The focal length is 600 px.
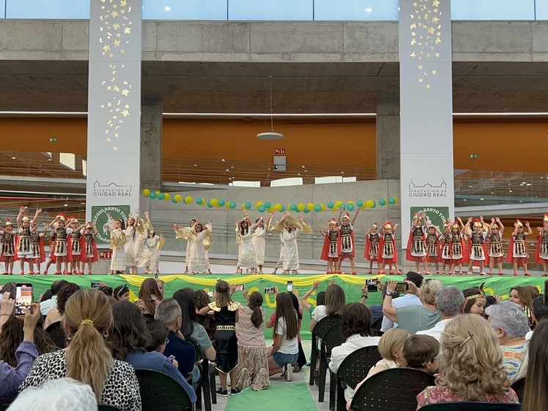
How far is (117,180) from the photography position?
14003 mm

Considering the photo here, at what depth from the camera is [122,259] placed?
44.2 feet

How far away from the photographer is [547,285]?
2.55 meters

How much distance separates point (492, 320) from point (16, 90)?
18.3 metres

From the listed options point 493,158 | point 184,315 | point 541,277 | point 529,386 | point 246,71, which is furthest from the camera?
point 493,158

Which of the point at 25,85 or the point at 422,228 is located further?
the point at 25,85

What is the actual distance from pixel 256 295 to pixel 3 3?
13.6 metres

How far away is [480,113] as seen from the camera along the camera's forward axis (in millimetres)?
21647

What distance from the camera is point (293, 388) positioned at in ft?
19.9

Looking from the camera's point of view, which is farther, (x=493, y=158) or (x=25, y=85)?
(x=493, y=158)

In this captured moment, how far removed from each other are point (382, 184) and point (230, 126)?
25.9 feet

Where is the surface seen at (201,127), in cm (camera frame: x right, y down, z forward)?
(-286, -308, 2371)

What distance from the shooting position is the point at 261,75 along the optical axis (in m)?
17.1

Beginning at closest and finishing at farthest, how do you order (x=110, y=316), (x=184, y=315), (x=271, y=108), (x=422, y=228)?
(x=110, y=316), (x=184, y=315), (x=422, y=228), (x=271, y=108)

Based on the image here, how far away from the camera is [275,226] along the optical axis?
13.7 m

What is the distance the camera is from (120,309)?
298 centimetres

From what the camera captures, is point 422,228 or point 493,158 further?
point 493,158

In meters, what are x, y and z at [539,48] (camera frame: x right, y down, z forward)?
(6.79, -4.01, 15.53)

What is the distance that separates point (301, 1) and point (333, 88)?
127 inches

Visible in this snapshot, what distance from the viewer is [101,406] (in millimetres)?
2291

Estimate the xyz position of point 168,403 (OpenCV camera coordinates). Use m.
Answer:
(-0.53, 1.00, 3.03)

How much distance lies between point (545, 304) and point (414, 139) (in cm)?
1219

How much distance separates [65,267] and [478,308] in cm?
1110
